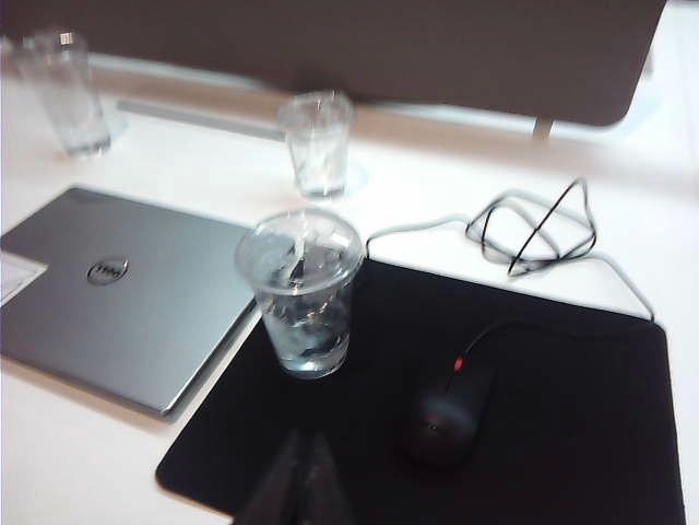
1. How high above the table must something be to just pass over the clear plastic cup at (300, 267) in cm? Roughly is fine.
13
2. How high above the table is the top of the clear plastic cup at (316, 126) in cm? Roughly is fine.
11
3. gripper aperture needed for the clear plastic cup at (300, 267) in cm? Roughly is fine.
8
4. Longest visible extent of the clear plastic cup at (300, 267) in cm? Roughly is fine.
14
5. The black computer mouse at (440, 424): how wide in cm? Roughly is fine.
5
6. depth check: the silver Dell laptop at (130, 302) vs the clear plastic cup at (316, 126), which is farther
clear plastic cup
